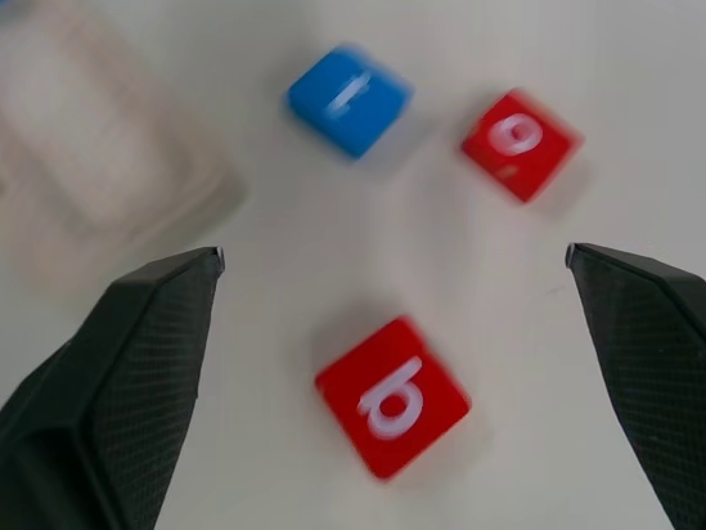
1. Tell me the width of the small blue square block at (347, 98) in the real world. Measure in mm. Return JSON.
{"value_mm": 33}
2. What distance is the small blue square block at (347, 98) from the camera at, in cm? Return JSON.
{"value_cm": 17.2}
